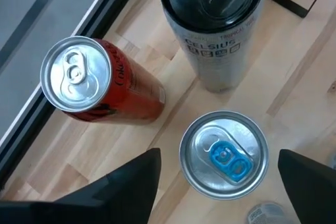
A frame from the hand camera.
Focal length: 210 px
gap between jaw tips and the red cola can at (87, 83)?
10.6 centimeters
